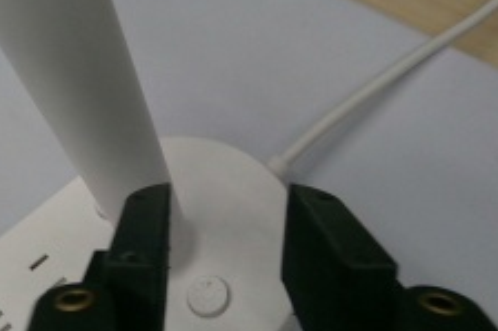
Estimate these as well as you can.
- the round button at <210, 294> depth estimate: 16cm.
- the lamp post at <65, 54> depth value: 9cm.
